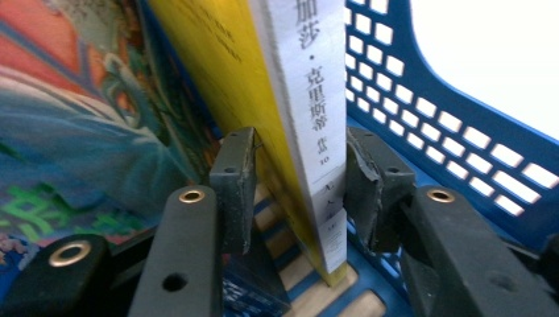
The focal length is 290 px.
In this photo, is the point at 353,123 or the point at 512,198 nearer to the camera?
the point at 512,198

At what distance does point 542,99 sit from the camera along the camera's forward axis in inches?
9.82

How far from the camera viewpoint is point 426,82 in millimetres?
172

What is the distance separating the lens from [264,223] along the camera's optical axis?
0.757 feet

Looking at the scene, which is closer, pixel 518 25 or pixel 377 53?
pixel 377 53

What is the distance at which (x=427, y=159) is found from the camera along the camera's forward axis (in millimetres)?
213

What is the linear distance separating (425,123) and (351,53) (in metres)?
0.076

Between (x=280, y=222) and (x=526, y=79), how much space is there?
264mm

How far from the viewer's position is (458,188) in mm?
204

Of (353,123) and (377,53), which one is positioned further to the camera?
(353,123)

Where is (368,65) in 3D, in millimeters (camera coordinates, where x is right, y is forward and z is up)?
(65, 209, 68)

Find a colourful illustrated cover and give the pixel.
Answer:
(85, 111)

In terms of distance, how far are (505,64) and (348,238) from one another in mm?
241

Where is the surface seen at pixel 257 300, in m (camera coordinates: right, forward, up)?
(-0.011, 0.148, -0.073)

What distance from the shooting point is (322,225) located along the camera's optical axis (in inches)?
4.52

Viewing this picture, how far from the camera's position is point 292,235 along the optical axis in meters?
0.221

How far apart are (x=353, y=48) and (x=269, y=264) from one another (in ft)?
0.551

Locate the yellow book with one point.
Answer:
(310, 132)

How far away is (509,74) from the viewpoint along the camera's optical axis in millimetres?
272
